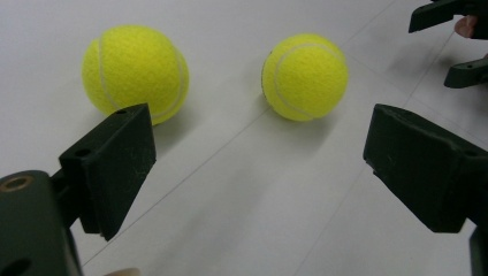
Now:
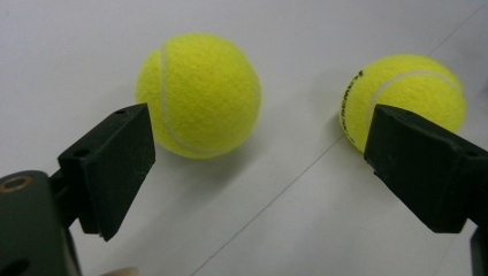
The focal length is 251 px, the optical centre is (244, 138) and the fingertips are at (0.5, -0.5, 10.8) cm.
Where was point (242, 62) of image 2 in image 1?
[165, 44]
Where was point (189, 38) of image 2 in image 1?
[121, 28]
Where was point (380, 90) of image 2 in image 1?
[281, 61]
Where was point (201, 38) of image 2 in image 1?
[131, 27]
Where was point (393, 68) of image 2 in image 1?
[289, 44]
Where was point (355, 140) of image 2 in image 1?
[273, 106]
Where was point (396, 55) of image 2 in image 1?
[295, 35]
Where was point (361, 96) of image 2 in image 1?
[270, 67]
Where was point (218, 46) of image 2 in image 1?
[144, 32]
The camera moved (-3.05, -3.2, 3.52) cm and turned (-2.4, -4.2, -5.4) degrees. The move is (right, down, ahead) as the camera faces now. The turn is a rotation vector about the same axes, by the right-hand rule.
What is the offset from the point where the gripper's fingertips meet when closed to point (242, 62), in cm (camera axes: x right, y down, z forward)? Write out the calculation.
Match in image 1: (165, 44)
Lens distortion: small
Without the rotation = (165, 44) rotated by (2.4, 4.2, 5.4) degrees = (193, 28)
Disparity in x = 193 - 242 = -49 px
Pixels from centre = 193 - 244 = -51 px
Depth = (focal length × move right - pixels from centre × move ahead) / disparity = (251 × (-3.05) - (-51) × 3.52) / (-49) = (-765.55 - (-179.52)) / (-49) = -586.03 / (-49) = 12.0 cm
Right of the camera = (x - centre x) × depth / focal length = (242 - 244) × 12.0 / 251 = -0.1 cm
Down from the camera = (y - centre y) × depth / focal length = (62 - 138) × 12.0 / 251 = -3.6 cm
Offset = (right, down, depth) - fingertips = (-0.1, -3.6, 12.0) - (0.5, -0.5, 10.8) = (-0.6, -3.1, 1.2) cm
Between the fingers? no
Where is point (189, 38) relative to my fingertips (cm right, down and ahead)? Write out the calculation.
Match in image 1: (121, 28)
Lens distortion: small
Without the rotation = (121, 28) rotated by (2.4, 4.2, 5.4) degrees = (152, 9)
Disparity in x = 152 - 189 = -37 px
Pixels from centre = 152 - 244 = -92 px
Depth = (focal length × move right - pixels from centre × move ahead) / disparity = (251 × (-3.05) - (-92) × 3.52) / (-37) = (-765.55 - (-323.84)) / (-37) = -441.71 / (-37) = 11.9 cm
Right of the camera = (x - centre x) × depth / focal length = (189 - 244) × 11.9 / 251 = -2.6 cm
Down from the camera = (y - centre y) × depth / focal length = (38 - 138) × 11.9 / 251 = -4.7 cm
Offset = (right, down, depth) - fingertips = (-2.6, -4.7, 11.9) - (0.5, -0.5, 10.8) = (-3.1, -4.2, 1.1) cm
Between the fingers? no
